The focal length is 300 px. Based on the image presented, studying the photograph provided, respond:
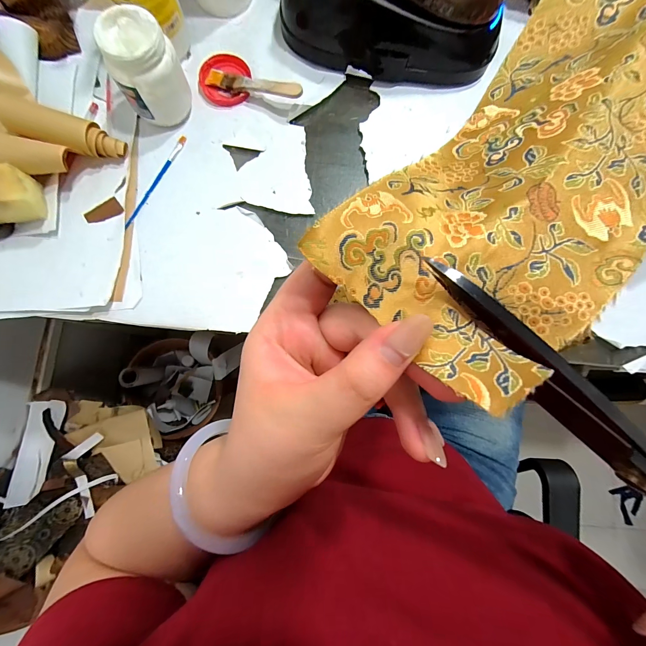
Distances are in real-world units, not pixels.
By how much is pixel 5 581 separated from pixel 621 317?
1104mm

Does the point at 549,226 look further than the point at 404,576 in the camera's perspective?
No

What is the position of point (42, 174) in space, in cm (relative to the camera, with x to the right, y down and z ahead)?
(-34.3, -18.1, 36.5)

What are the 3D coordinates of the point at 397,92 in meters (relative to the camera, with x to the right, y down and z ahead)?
(0.106, -0.330, 0.428)

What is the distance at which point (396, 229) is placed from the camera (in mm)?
119

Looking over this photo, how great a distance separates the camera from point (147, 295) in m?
0.368

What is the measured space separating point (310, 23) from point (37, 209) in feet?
1.377

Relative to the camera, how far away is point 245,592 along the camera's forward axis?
0.161 meters

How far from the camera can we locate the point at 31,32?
1.260 ft

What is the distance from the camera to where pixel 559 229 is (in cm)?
11.6

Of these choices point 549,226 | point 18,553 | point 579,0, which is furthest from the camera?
point 18,553

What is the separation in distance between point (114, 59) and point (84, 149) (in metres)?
0.108

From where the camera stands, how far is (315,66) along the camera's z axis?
0.427 metres

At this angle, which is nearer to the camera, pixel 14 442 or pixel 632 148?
pixel 632 148

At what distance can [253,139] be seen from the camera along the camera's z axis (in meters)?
0.407

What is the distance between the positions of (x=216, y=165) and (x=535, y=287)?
412mm

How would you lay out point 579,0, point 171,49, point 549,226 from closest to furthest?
point 549,226 < point 579,0 < point 171,49

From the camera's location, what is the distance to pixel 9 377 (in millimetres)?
603

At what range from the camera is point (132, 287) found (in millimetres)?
367

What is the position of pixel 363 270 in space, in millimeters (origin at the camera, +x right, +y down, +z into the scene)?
(17, -22, 124)

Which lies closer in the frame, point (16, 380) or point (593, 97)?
point (593, 97)

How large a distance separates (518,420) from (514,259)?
51.3 cm

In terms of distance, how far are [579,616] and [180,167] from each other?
1.761 ft
